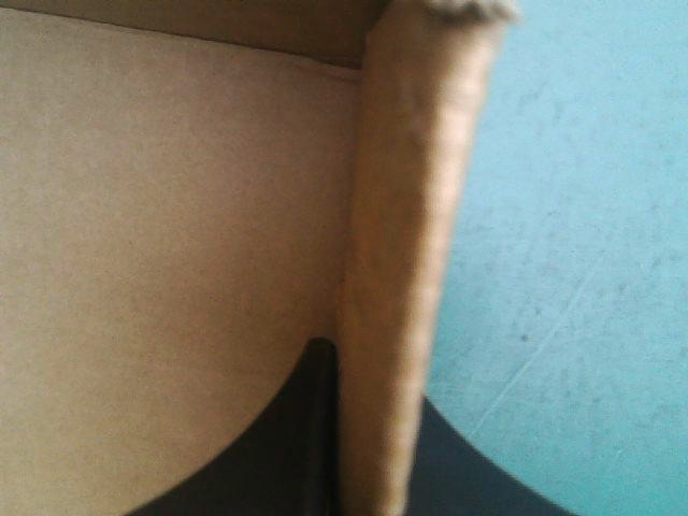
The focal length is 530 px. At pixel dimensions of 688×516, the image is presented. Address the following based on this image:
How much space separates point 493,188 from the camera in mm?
152

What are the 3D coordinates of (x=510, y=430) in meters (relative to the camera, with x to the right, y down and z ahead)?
(0.050, 0.059, 0.159)

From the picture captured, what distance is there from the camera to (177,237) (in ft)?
0.491

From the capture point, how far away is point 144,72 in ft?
0.468

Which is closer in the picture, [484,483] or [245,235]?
[484,483]

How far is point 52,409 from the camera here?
0.490 ft

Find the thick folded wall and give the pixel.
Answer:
(403, 247)

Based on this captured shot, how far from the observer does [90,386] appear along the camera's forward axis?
14.6 centimetres

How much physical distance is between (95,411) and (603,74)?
0.170 metres

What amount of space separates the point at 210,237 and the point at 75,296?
0.038 m

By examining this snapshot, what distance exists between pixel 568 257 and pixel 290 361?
0.283 ft

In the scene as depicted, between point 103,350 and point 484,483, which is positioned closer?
point 484,483

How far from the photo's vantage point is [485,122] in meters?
0.149

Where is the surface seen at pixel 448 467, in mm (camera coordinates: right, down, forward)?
(14, 31, 71)

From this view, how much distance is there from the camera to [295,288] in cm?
15.4

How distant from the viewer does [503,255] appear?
0.501 feet

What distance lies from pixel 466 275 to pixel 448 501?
9.6 centimetres
